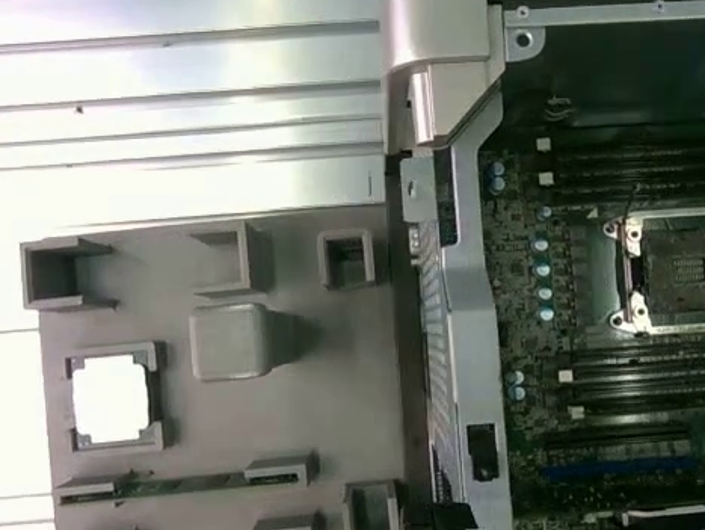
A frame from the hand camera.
The nearer to the camera, of the point at (562, 186) and the point at (402, 73), is the point at (402, 73).
From the lens, the point at (121, 429) is about 0.357m away.
From where the picture was taken, the point at (619, 97) is about 0.316m away.
The distance from the point at (402, 73) to the point at (121, 429) is 0.264m.
Along the camera's viewing axis, the point at (580, 308) is 0.347m out.
Looking through the camera, the point at (120, 178) is about 0.393m away.
